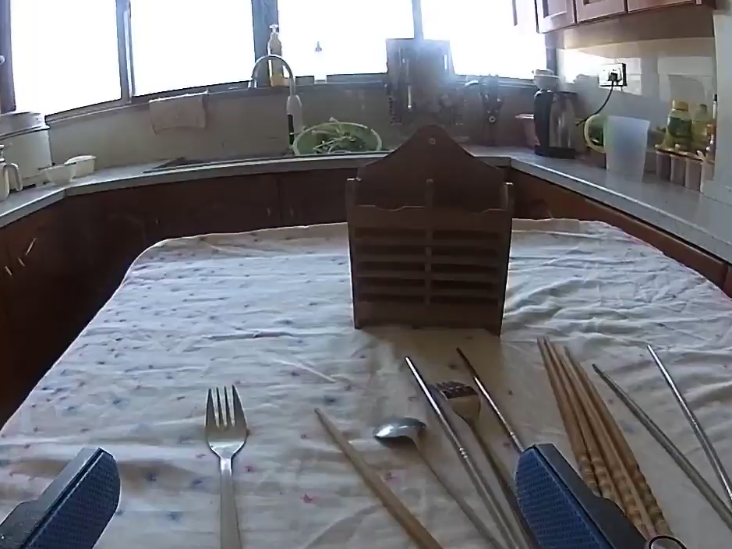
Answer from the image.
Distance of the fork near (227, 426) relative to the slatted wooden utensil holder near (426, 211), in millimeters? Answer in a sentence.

A straight line from the slatted wooden utensil holder near (426, 211) to the fork near (227, 426) would be 239 millimeters long.

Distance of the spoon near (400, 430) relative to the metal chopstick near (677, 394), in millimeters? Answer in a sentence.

A straight line from the metal chopstick near (677, 394) to the spoon near (400, 430) would be 236 millimeters long.

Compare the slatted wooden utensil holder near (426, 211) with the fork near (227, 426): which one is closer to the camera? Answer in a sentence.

Of the slatted wooden utensil holder near (426, 211) and the fork near (227, 426), nearest the camera position is the fork.

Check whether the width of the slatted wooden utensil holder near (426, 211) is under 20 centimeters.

yep

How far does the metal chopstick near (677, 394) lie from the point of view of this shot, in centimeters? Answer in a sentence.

From the lens, the metal chopstick near (677, 394) is about 30.0 centimeters away.

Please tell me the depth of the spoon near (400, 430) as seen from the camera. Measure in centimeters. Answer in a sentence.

The depth of the spoon near (400, 430) is 30.5 centimeters.

